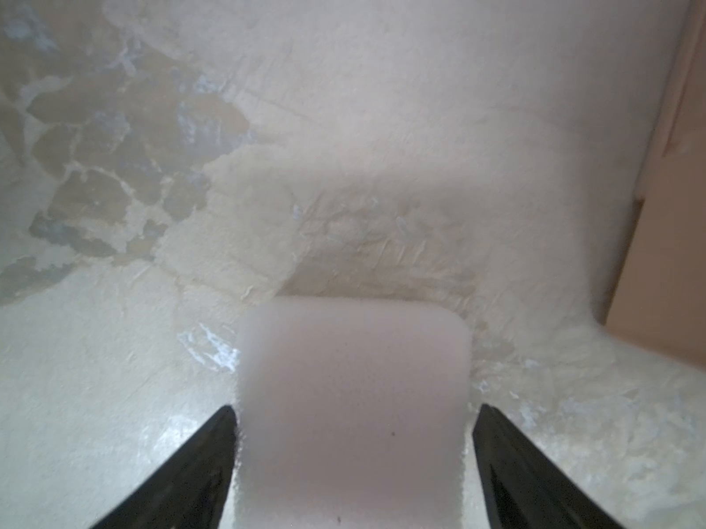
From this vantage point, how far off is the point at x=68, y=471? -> Around 11.9 cm.
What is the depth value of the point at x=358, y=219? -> Around 11.4 cm.
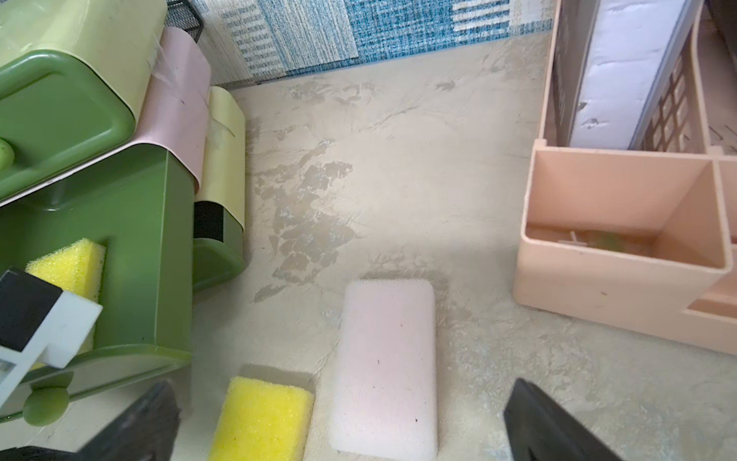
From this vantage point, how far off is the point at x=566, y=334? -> Around 25.4 cm.
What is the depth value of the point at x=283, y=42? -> Around 52.1 cm.
